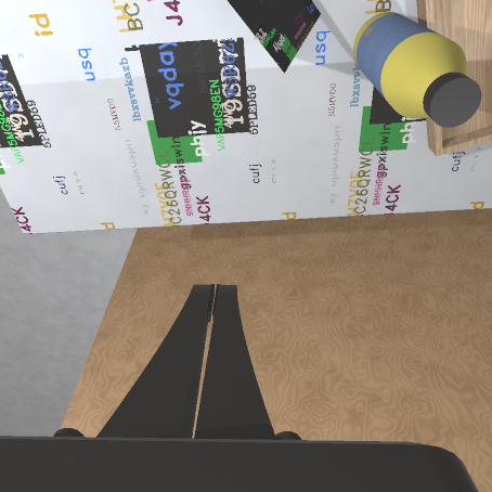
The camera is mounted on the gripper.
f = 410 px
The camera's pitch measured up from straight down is 37°.
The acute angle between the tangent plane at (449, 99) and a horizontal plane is 0°.
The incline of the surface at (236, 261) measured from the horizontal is 90°.
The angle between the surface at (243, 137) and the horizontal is 0°.
